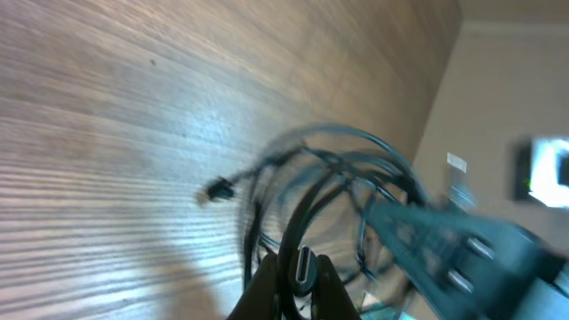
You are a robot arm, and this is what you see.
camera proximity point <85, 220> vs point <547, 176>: Point <547, 176>
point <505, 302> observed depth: 15.1 centimeters
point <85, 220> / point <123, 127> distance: 8.4 centimeters
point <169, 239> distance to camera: 34.5 centimeters
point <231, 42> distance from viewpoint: 32.7 centimeters
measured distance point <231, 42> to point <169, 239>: 21.5 centimeters
